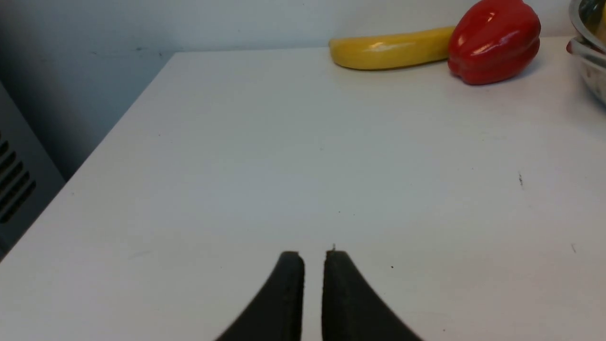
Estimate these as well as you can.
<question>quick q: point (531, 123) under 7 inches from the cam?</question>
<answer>Nope.</answer>
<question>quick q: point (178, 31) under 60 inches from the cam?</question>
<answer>Yep.</answer>
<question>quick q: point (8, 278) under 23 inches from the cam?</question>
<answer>Yep.</answer>
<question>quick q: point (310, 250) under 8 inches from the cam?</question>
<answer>Nope.</answer>
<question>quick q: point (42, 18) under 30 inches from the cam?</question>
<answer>Yep.</answer>
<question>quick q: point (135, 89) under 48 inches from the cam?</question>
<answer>Yep.</answer>
